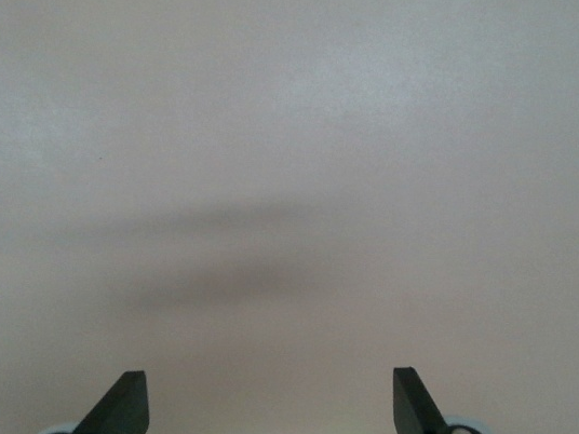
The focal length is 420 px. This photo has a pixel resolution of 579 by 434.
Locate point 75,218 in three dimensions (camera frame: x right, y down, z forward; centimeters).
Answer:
(-30.6, 0.2, 60.1)

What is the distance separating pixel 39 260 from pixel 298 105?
0.44 m

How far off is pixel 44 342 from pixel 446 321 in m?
0.61

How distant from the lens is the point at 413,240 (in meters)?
0.59

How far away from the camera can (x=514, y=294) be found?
59.4 centimetres

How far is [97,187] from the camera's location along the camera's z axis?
1.940 feet

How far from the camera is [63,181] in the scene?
0.59 metres

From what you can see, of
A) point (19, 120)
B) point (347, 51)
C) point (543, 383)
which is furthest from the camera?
point (543, 383)

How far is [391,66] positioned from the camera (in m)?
0.54

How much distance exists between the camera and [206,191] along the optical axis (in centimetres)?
58.5

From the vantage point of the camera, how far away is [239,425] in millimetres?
653

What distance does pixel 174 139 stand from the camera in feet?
1.88

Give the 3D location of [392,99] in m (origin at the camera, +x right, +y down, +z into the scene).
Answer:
(0.137, -0.156, 0.552)

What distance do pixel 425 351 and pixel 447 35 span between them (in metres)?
0.44

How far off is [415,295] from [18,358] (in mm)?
611

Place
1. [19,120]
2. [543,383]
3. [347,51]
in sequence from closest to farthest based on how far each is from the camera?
[347,51] → [19,120] → [543,383]

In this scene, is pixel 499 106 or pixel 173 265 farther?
pixel 173 265

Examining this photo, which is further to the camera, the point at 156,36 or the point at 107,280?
the point at 107,280

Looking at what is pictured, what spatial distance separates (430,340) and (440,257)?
0.422 feet

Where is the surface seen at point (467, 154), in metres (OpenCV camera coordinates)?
(0.241, -0.084, 0.561)

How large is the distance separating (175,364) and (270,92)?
1.396 feet

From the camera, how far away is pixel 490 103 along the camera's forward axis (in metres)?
0.55

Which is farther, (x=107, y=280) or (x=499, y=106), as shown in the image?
(x=107, y=280)
